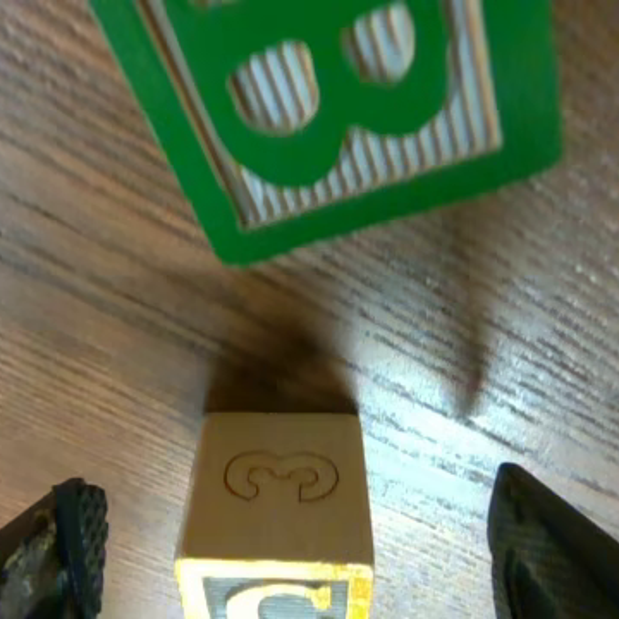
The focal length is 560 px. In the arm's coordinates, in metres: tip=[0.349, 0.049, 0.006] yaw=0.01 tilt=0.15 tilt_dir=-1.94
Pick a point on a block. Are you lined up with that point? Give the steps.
Block: pixel (274, 549)
Going straight down, the gripper lands at: (272, 508)
Offset right in the image ≈ 0.001 m
Offset up in the image ≈ 0.009 m, ignoring height (the point only appears below the landing spot because of the viewpoint)
Image right, in the arm's axes = (cos(yaw), sin(yaw)) = (cos(0.01), sin(0.01)) = (1.000, 0.010)
Image up, in the arm's axes = (-sin(yaw), cos(yaw)) = (-0.010, 1.000)
Move = offset right · image right + offset up · image up = 0.001 · (1.000, 0.010) + 0.009 · (-0.010, 1.000) = (0.001, 0.009) m
Target = tip + move = (0.349, 0.049) + (0.001, 0.009) = (0.350, 0.058) m
Length of the move = √(0.001² + 0.009²) = 0.009 m
Lined up (within 0.02 m)? 0.009 < 0.02, so yes
